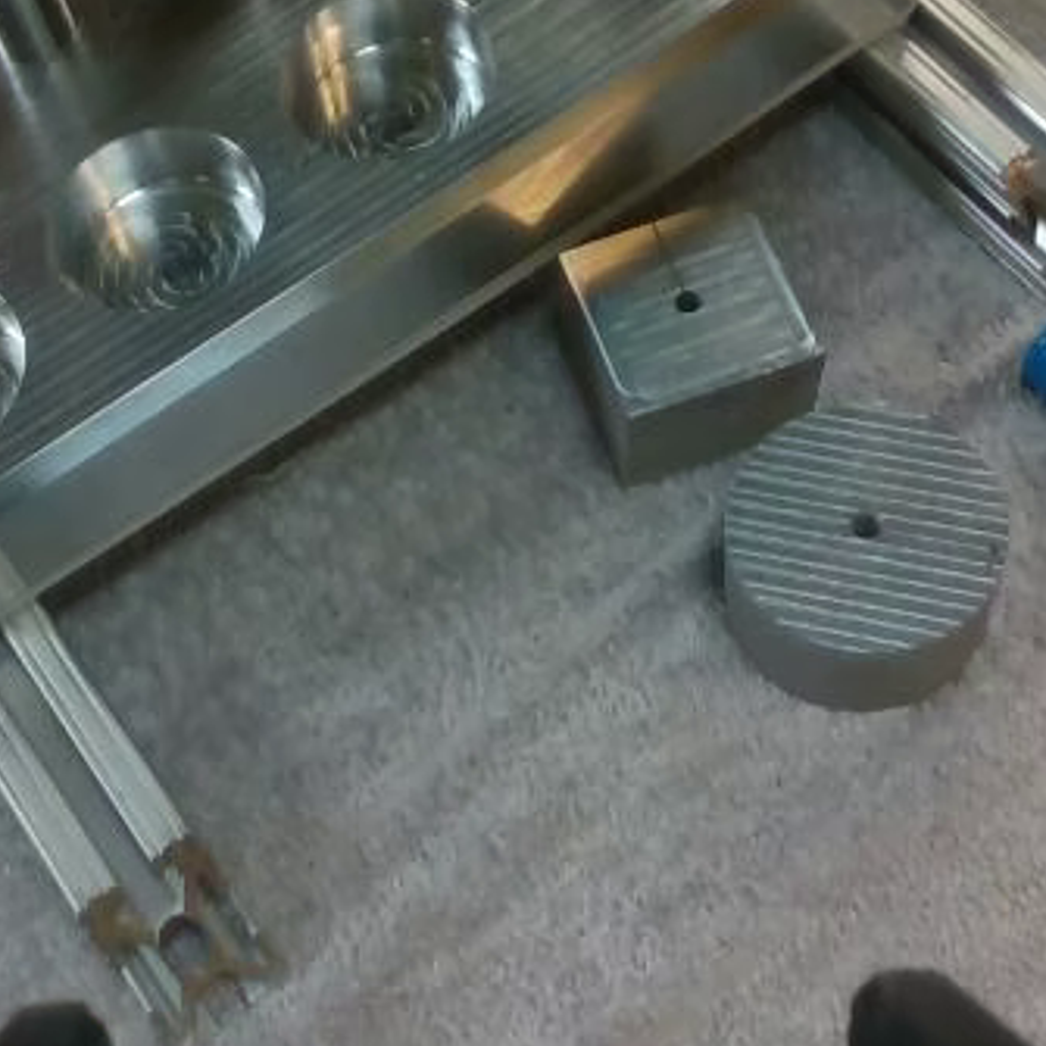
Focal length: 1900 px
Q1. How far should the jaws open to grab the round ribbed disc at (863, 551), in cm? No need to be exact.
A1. 5 centimetres

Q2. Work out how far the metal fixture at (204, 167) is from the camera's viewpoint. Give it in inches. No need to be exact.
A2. 14 inches

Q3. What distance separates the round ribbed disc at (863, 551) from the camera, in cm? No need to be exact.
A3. 33 centimetres

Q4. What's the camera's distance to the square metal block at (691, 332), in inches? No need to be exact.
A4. 14 inches

